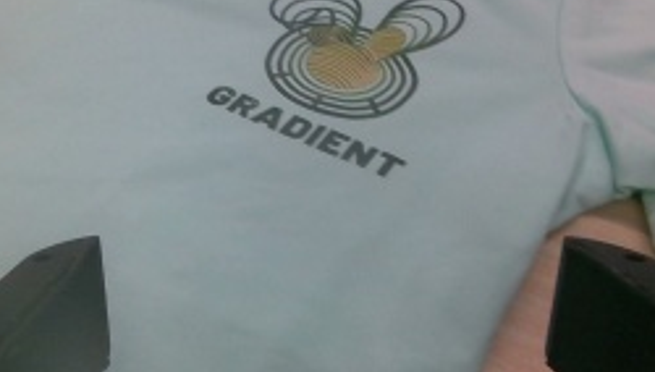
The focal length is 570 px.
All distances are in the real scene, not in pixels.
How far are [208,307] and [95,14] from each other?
0.13 m

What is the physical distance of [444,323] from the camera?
14.3 cm

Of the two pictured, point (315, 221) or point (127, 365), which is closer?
point (127, 365)

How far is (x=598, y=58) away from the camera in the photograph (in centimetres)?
21.1

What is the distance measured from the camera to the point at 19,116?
177mm

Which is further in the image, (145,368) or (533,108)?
(533,108)

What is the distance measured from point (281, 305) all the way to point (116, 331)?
42 mm

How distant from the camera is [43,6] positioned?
0.702 feet

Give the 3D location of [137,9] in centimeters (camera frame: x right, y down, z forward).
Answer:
(-7.2, -6.7, 21.5)

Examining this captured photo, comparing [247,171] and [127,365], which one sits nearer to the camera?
[127,365]

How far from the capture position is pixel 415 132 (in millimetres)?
185

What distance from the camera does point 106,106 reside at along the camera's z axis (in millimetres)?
180

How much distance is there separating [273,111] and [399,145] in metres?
0.04

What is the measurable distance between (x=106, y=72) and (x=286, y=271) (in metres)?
0.10

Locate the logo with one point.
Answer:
(352, 61)

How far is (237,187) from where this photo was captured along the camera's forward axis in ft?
0.54

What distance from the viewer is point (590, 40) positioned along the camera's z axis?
217 millimetres

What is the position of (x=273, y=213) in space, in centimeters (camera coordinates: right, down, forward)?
(-1.5, 0.8, 15.9)
